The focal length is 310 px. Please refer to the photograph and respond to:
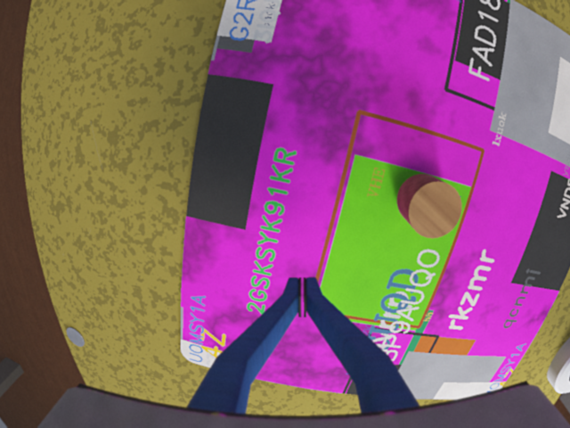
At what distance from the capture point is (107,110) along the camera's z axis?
0.187 m

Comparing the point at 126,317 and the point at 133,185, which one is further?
the point at 126,317

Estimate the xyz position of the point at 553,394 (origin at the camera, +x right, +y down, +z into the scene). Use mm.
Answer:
(329, 228, 231)

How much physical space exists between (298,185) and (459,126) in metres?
0.110

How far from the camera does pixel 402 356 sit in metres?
0.220

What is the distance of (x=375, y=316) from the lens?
21.0 centimetres

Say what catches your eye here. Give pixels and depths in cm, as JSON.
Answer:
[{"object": "cylinder", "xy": [429, 205], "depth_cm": 15.7}, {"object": "coin", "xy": [75, 336], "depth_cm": 25.3}]

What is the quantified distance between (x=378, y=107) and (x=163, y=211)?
0.516 feet

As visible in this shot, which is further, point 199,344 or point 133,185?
point 199,344

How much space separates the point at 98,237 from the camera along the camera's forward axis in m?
0.217

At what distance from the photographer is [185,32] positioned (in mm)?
169

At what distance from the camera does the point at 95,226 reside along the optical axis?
0.214 meters

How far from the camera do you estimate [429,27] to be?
0.498 ft

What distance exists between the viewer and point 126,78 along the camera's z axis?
0.590 feet

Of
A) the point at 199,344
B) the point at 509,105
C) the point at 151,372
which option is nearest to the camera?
the point at 509,105

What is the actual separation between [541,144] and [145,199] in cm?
28.7

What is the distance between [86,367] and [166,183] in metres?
0.252

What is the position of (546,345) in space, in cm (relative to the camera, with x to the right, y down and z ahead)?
(26.0, 13.4, 21.0)
